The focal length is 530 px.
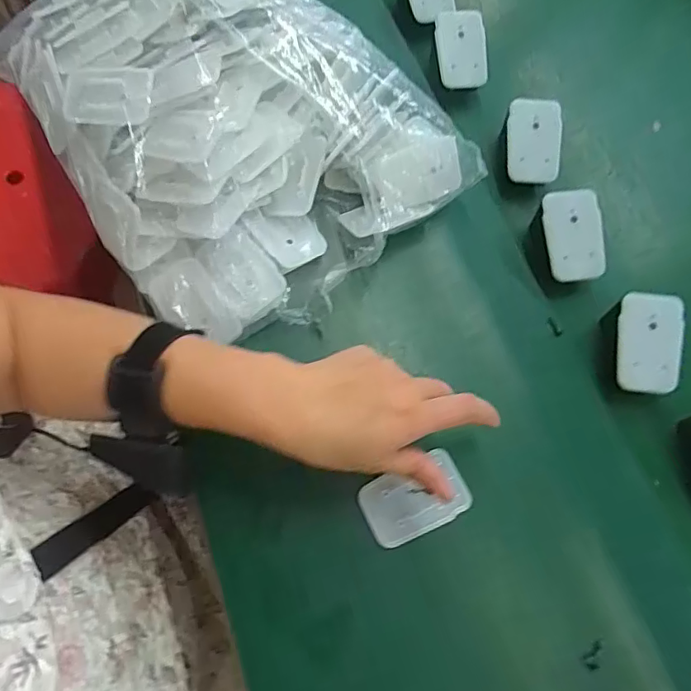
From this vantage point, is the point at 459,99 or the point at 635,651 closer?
the point at 635,651

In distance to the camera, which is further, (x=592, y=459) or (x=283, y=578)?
(x=592, y=459)

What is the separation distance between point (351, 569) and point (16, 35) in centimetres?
47.5

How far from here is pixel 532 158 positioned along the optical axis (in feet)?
1.471

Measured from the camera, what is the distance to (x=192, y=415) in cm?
30.4

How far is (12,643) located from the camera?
9.28 inches

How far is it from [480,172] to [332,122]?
0.119m

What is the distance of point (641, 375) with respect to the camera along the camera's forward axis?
396 mm

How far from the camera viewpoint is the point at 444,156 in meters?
0.407

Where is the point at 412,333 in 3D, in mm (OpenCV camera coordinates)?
(49, -10, 406)

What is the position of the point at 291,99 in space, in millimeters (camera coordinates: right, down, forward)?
(-43, -191, 407)

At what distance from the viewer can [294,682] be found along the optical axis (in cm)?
32.9

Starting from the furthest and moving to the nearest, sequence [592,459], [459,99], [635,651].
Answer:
[459,99] > [592,459] > [635,651]

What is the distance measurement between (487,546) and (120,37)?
1.466ft

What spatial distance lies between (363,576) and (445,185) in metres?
0.288

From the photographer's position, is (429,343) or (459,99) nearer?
(429,343)

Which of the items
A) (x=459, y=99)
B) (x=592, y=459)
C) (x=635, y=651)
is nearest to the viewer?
(x=635, y=651)

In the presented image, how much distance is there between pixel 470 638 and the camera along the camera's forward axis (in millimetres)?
349

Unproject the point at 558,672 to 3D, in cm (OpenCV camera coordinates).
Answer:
(13.1, 20.2, 34.7)

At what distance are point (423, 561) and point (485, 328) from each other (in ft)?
0.571

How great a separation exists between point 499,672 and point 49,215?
0.682 metres

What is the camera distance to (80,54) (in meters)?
0.382

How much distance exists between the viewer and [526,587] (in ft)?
1.178
